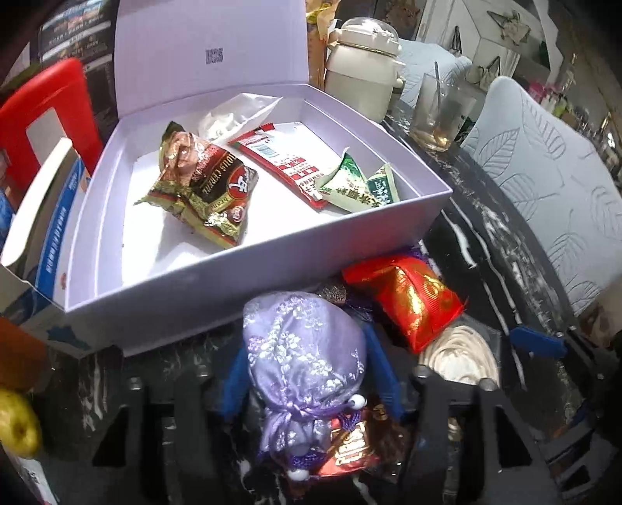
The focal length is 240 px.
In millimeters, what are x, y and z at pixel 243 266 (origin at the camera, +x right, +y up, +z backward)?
(-26, -1, -92)

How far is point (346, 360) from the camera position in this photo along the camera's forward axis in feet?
0.299

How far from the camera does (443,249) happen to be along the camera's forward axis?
0.595 ft

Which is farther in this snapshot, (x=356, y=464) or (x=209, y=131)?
(x=209, y=131)

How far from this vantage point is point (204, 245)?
147mm

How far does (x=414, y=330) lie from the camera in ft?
0.347

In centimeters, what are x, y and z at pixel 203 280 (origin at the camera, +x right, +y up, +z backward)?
(-4.1, -0.7, -8.6)

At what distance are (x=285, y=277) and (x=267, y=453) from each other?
0.265 feet

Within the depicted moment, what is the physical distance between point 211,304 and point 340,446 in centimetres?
9.0

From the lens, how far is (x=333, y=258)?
12.2cm

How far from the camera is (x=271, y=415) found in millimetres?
77

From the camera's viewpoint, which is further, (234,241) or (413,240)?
(413,240)

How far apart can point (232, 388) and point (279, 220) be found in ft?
0.397

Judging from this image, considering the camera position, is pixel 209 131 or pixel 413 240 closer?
pixel 413 240

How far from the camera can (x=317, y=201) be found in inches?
6.97

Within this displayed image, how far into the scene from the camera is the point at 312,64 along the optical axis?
0.221 meters

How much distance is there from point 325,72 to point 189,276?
30.7 centimetres

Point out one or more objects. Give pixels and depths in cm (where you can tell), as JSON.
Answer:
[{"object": "brown snack bag", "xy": [202, 186], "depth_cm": 12.2}, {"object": "open white box", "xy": [248, 269], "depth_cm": 9.5}, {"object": "yellow fruit", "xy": [16, 423]}, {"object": "blue-white carton", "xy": [47, 217]}, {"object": "red foil packet", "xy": [411, 295], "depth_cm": 11.6}, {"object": "lilac embroidered pouch", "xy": [308, 357], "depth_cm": 8.8}]
